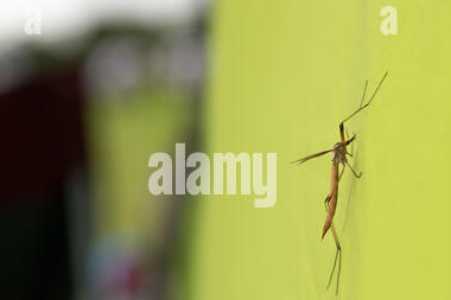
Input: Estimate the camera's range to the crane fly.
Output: From the lens, the crane fly is about 10.5 in away.
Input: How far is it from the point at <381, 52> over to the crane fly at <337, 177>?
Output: The point at <381, 52> and the crane fly at <337, 177> sit about 1.1 in from each other.
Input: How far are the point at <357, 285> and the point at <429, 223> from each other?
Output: The estimated distance from the point at <429, 223> to the point at <357, 285> is 0.9 in.
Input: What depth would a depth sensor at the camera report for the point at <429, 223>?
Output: Seen from the camera, the point at <429, 223> lies at a depth of 9.7 in.
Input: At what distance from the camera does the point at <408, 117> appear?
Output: From the viewpoint of this photo, the point at <408, 117> is 9.8 in away.
